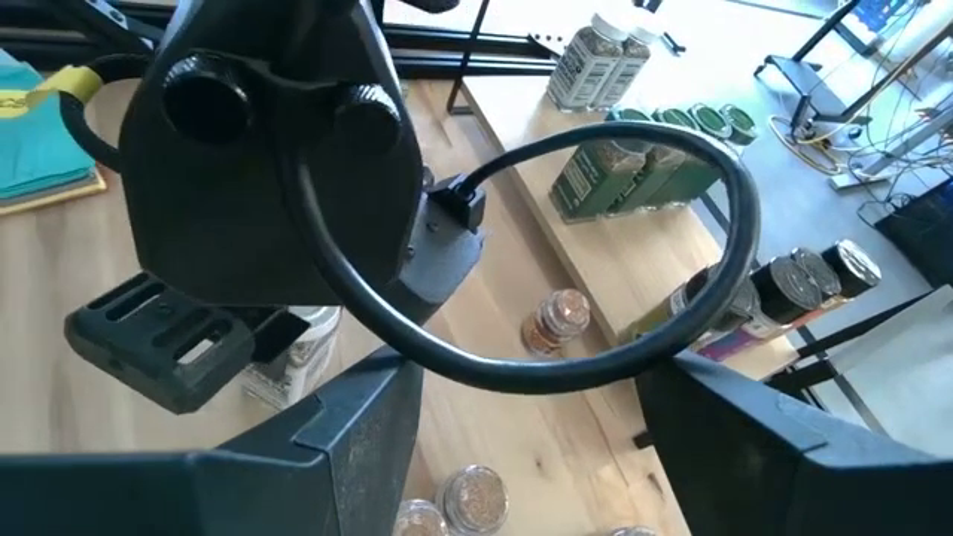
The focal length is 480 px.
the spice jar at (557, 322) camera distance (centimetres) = 37
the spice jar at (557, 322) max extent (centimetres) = 7
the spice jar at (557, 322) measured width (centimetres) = 4
